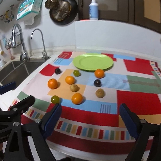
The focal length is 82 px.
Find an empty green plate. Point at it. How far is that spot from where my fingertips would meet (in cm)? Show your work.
Where the fingertips would meet: pixel (91, 103), depth ≈ 12.9 cm
Empty green plate: pixel (93, 61), depth ≈ 45.3 cm
Ahead = object depth − fingertip depth = 45.3 − 12.9 = 32.4 cm
Right of the fingertips ≈ 1.3 cm
Down from the fingertips ≈ -14.2 cm
Distance = √(ahead² + right² + down²) = √(32.4² + 1.3² + (-14.2)²) = 35.4 cm
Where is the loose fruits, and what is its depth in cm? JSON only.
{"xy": [70, 79], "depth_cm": 29.4}
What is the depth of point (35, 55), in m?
0.64
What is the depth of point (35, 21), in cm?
44.2
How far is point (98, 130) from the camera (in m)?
0.17
